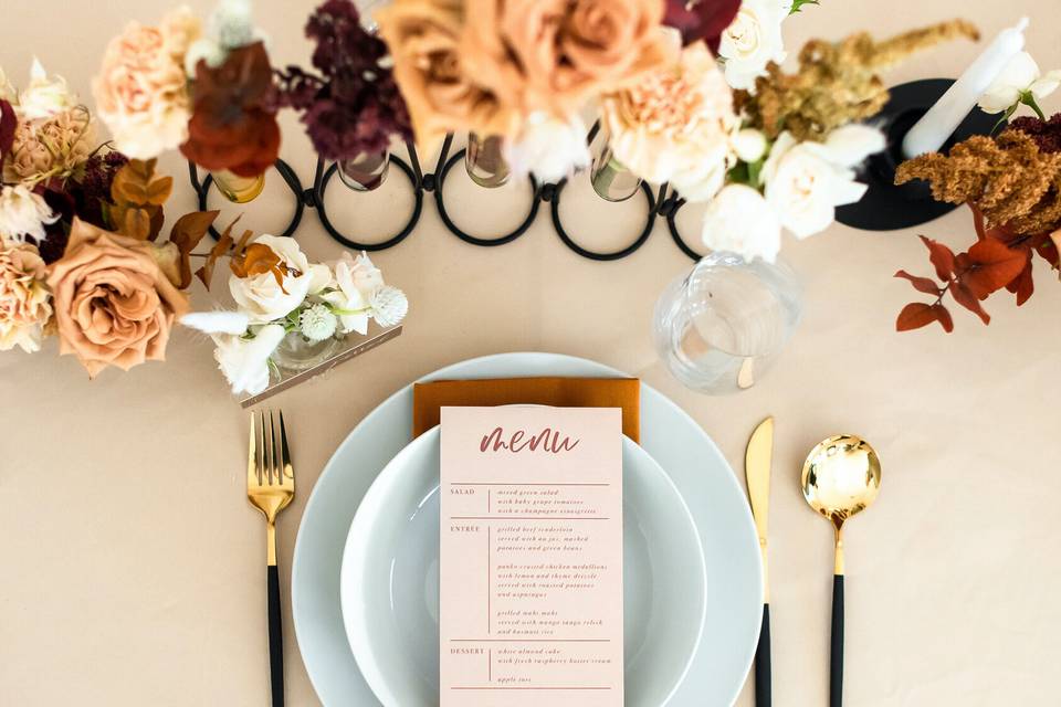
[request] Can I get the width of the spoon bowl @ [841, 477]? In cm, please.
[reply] Around 4.6 cm
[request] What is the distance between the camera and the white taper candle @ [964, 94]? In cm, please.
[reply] Around 64.1 cm
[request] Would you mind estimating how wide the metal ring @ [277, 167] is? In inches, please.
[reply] Around 2.5 in
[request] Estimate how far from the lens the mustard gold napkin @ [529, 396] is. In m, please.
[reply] Around 0.681 m
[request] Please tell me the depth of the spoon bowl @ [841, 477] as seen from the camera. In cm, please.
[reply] Around 68.2 cm
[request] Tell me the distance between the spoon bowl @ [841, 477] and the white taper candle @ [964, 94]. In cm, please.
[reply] Around 22.4 cm
